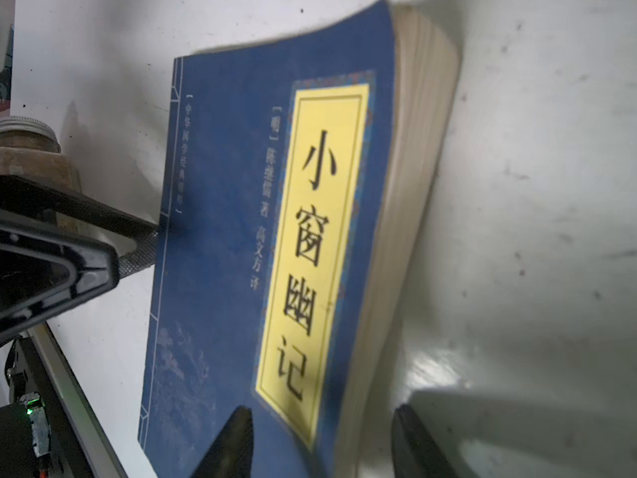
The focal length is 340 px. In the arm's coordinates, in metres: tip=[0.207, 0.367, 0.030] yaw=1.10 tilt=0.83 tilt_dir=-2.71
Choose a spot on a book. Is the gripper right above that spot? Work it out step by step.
Book: at (260, 248)
Spot straight below the gripper: (323, 420)
Gap right in the picture ~ -0.028 m
Gap up in the picture ~ 0.045 m
Picture right, in the arm's axes = (cos(yaw), sin(yaw)) = (cos(1.10), sin(1.10)) = (0.454, 0.891)
Picture up, in the arm's axes = (-sin(yaw), cos(yaw)) = (-0.891, 0.454)
Move = gap right * picture right + gap up * picture up = -0.028 * (0.454, 0.891) + 0.045 * (-0.891, 0.454) = (-0.053, -0.005) m
Goal = tip + move = (0.207, 0.367) + (-0.053, -0.005) = (0.154, 0.362) m
Distance to move = sqrt((-0.053)**2 + (-0.005)**2) = 0.053 m
Lined up (within 0.02 m)? 0.053 >= 0.02, so no
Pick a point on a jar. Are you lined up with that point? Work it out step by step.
Jar: at (23, 153)
Spot straight below the gripper: (323, 420)
Gap right in the picture ~ -0.240 m
Gap up in the picture ~ 0.101 m
Picture right, in the arm's axes = (cos(yaw), sin(yaw)) = (cos(1.10), sin(1.10)) = (0.454, 0.891)
Picture up, in the arm's axes = (-sin(yaw), cos(yaw)) = (-0.891, 0.454)
Move = gap right * picture right + gap up * picture up = -0.240 * (0.454, 0.891) + 0.101 * (-0.891, 0.454) = (-0.199, -0.168) m
Goal = tip + move = (0.207, 0.367) + (-0.199, -0.168) = (0.008, 0.199) m
Distance to move = sqrt((-0.199)**2 + (-0.168)**2) = 0.260 m
Lined up (within 0.02 m)? 0.260 >= 0.02, so no
